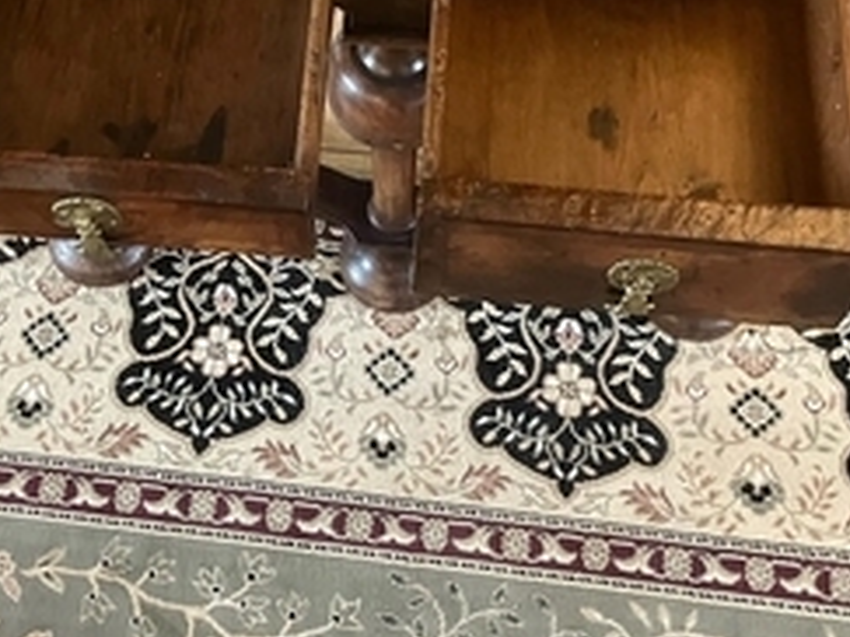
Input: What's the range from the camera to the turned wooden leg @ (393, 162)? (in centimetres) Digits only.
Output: 179.8
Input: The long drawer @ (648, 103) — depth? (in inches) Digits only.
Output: 60.4
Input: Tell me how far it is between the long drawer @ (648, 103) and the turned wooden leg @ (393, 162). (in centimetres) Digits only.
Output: 31.2
